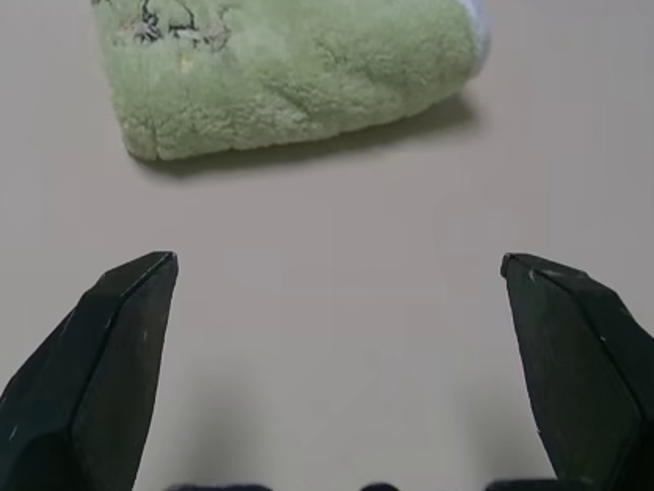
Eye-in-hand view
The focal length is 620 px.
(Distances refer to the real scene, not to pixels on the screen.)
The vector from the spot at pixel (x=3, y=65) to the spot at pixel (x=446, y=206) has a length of six inches.
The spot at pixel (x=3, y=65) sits eight inches from the camera.
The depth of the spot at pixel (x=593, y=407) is four inches.
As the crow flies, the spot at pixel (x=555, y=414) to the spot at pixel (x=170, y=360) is four inches.
